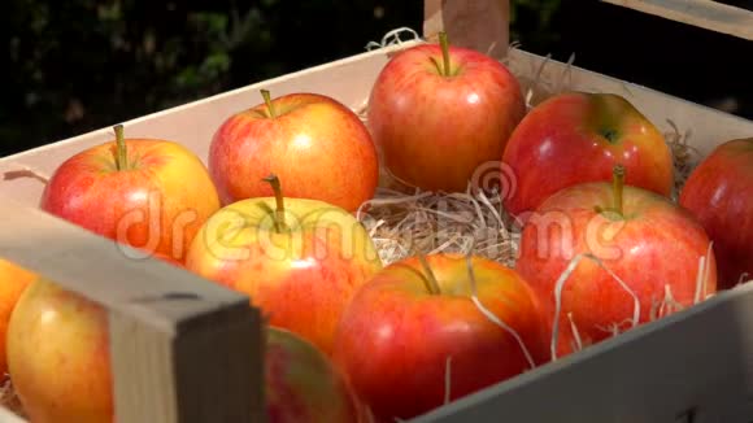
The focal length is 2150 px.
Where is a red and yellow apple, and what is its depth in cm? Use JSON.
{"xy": [625, 254], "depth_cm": 81.9}
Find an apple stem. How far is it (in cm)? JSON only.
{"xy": [278, 201], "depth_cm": 84.7}
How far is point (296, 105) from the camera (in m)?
0.959
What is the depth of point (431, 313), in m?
0.764
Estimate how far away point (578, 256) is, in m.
0.807
